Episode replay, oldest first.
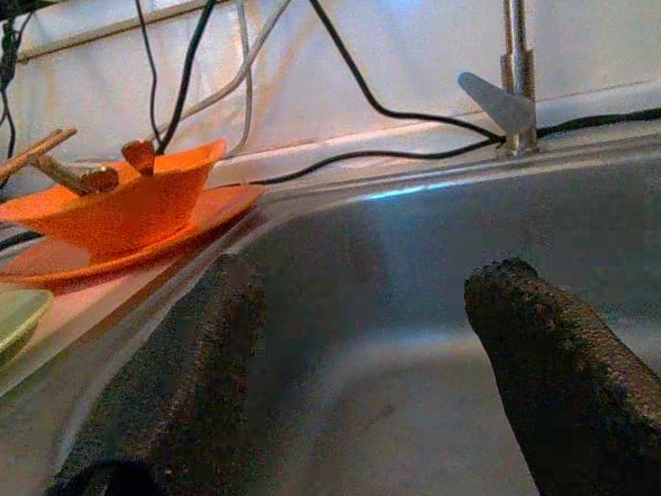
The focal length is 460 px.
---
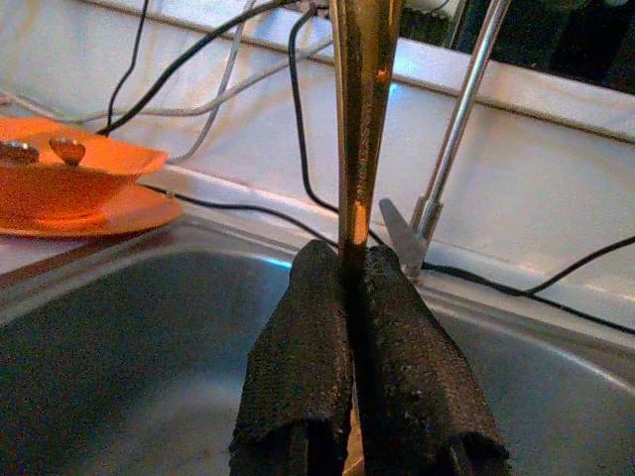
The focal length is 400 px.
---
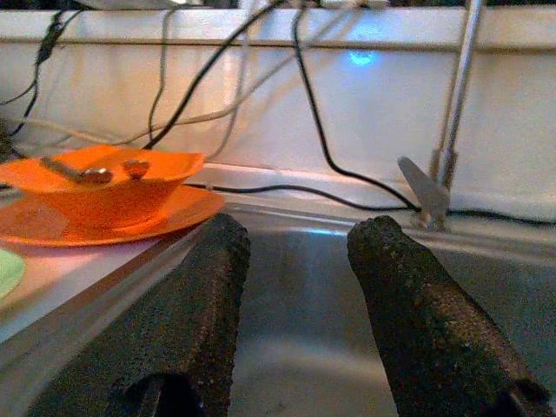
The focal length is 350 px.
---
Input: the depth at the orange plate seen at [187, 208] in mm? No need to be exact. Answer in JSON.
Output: {"estimate_mm": 387}
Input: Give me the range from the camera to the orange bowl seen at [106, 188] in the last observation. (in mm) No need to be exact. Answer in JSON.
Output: {"estimate_mm": 289}
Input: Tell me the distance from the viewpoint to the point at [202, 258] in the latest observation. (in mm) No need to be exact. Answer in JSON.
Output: {"estimate_mm": 79}
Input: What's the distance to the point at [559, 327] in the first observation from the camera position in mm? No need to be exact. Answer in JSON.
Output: {"estimate_mm": 71}
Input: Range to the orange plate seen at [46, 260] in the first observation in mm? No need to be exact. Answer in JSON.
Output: {"estimate_mm": 388}
